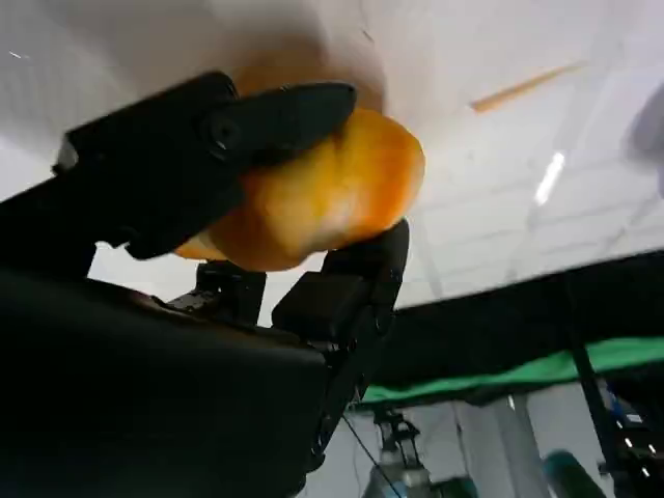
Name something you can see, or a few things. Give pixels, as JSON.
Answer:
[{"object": "roll", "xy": [322, 197]}]

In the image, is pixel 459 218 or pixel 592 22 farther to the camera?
pixel 459 218

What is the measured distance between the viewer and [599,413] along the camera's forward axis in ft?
2.12

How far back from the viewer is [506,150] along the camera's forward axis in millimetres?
211

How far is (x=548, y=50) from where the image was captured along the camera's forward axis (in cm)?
14.9

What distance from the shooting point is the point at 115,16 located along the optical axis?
11.5cm

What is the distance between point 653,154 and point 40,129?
0.31m

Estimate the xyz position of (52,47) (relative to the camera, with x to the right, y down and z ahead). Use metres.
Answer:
(-0.084, -0.062, 0.121)

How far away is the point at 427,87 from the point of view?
16.0 cm

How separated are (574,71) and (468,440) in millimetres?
1551

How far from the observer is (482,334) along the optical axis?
714 mm

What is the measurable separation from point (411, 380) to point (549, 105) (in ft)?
2.02

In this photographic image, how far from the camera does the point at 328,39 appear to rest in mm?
132

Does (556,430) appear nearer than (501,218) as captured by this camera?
No

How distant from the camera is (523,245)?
362mm

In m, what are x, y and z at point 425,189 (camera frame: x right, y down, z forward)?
(0.055, -0.037, 0.239)

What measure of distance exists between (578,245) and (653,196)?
95mm
